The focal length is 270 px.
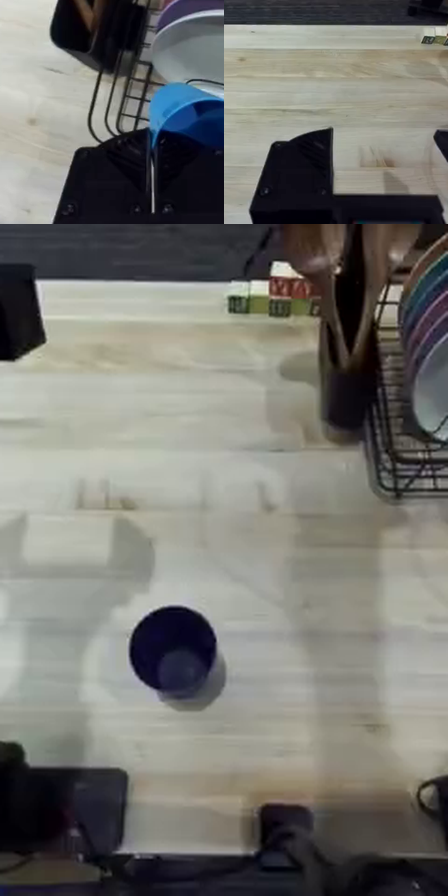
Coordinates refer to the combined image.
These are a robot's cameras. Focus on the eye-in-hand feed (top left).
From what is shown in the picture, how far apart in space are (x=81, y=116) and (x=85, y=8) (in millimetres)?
160

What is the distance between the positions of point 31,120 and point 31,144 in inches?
1.47

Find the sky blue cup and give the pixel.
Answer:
(206, 127)

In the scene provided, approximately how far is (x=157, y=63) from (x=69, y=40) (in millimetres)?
110

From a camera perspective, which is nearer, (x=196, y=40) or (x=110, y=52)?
(x=196, y=40)

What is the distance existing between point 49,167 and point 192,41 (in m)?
0.271

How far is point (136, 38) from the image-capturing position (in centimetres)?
39.1

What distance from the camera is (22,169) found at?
42.9 cm

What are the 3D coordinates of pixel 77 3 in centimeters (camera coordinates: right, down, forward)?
(-3.9, -12.5, 32.2)

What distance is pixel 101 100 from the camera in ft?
1.378

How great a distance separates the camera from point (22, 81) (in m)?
0.447

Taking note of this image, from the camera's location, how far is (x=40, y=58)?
447mm

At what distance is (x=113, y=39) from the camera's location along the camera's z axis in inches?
13.48

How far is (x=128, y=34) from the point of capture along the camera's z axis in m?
0.384

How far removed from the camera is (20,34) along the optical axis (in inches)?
18.07

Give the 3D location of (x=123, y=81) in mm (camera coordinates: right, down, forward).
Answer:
(18, -47, 417)

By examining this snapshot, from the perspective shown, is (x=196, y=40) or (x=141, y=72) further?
(x=141, y=72)

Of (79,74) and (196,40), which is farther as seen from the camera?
(79,74)
